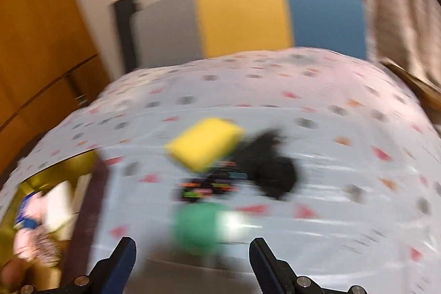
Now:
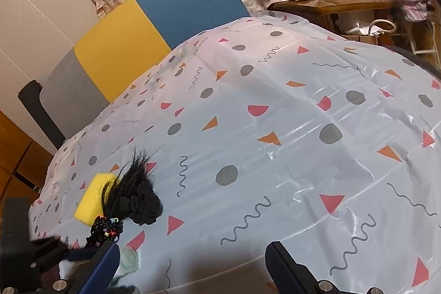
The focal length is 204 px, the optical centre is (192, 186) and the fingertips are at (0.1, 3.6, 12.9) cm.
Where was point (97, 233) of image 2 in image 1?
[211, 179]
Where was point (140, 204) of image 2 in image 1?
[287, 176]
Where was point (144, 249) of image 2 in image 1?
[266, 222]
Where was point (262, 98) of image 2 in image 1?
[386, 147]
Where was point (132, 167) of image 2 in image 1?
[269, 135]
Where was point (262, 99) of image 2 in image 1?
[386, 148]
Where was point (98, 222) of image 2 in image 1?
[224, 169]
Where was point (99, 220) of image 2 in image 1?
[226, 168]
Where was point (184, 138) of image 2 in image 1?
[315, 137]
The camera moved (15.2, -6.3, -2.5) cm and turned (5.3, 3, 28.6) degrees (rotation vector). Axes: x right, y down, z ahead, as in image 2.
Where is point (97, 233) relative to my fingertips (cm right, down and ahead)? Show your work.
Match in image 1: (211, 179)
Lens distortion: too large to triangulate
Estimated depth ≈ 27.3 cm
Right of the camera ≈ -14.1 cm
Down from the camera ≈ 7.0 cm
Offset = (right, down, depth) - fingertips = (-14.1, 7.0, 27.3) - (0.1, 3.6, 12.9) = (-14.2, 3.4, 14.4) cm
If I closed now, would that point be between the fingertips? no
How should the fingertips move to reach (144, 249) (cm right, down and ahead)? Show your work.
Match in image 1: (266, 222)
Lens distortion: small
Without the rotation = (266, 222) rotated by (-5.3, -3, -28.6) degrees = (268, 203)
Shift in x = 268 - 144 = 124 px
Pixels from centre = 268 - 192 = 76 px
Depth = (focal length × move right - pixels from centre × move ahead) / shift = (204 × 15.2 - 76 × (-2.5)) / 124 = (3100.8 - (-190)) / 124 = 3290.8 / 124 = 26.5 cm
Right of the camera ≈ -6.5 cm
Down from the camera ≈ 8.7 cm
Offset = (right, down, depth) - fingertips = (-6.5, 8.7, 26.5) - (0.1, 3.6, 12.9) = (-6.6, 5.1, 13.6) cm
If I closed now, would that point be between the fingertips? no
